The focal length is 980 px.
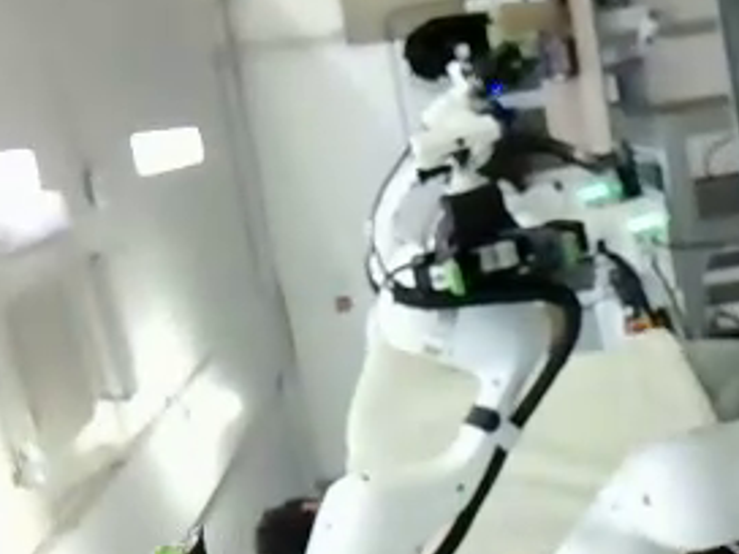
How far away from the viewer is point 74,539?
294.3 cm

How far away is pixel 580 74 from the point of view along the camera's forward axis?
230.9cm

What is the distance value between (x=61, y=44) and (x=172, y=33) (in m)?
1.487

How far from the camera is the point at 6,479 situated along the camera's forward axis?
103.91 inches

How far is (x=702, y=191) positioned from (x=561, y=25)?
540 millimetres

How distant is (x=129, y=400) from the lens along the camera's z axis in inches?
139.83

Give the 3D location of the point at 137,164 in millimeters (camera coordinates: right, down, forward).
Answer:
(-1005, -483, 4192)

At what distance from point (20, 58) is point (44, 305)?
33.97 inches

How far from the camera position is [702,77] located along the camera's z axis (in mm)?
2913

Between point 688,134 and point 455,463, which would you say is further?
point 688,134

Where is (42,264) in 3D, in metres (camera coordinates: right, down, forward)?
(-1.067, -0.040, 3.117)

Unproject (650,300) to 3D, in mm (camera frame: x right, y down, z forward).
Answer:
(663, 55, 2285)

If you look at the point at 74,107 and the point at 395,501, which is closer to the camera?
the point at 395,501

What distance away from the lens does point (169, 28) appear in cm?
495.2

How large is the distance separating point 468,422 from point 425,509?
10.7 centimetres

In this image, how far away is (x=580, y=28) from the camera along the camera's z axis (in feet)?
7.246

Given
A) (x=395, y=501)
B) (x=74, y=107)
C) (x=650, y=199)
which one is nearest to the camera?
(x=395, y=501)

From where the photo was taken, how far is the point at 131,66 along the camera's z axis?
169.33 inches

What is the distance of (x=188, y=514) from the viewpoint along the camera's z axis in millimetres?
3901

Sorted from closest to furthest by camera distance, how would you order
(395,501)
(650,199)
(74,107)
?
1. (395,501)
2. (650,199)
3. (74,107)

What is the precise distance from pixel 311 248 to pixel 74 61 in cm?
277.3

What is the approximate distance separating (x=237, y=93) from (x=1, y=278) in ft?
11.328
